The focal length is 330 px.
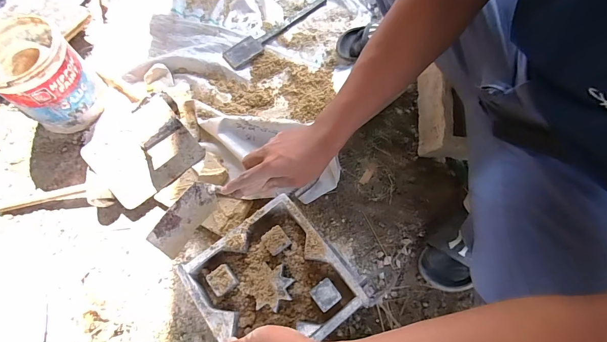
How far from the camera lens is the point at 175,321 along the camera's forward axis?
24.76 inches

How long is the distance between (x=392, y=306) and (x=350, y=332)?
0.318 ft

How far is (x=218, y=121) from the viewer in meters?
0.70

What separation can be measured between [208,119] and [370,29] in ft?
1.48

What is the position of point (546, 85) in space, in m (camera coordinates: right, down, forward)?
(0.229, -0.081, 0.317)

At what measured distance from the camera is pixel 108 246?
26.91 inches

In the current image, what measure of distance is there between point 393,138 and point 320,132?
353 millimetres

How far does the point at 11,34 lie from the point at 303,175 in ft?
2.41

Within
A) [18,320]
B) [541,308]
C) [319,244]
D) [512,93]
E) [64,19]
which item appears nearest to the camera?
[541,308]

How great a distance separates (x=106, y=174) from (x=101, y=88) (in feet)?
0.85

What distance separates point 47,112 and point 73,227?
0.26m

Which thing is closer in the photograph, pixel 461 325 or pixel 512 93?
pixel 461 325

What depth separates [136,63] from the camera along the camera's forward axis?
2.721 feet

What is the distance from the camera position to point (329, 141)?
0.44m

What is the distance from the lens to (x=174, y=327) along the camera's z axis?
624mm

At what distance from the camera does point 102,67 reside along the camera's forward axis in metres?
0.82

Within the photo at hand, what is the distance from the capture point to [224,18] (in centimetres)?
90.2

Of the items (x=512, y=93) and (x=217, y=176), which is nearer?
(x=512, y=93)

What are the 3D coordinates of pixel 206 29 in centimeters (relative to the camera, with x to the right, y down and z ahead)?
(-26.2, -38.3, 87.9)

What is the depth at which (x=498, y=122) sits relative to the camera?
476 mm

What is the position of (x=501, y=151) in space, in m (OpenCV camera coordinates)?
(0.273, -0.027, 0.461)

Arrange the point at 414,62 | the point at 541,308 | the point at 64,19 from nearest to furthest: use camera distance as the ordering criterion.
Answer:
the point at 541,308 → the point at 414,62 → the point at 64,19

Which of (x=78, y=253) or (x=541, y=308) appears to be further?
(x=78, y=253)
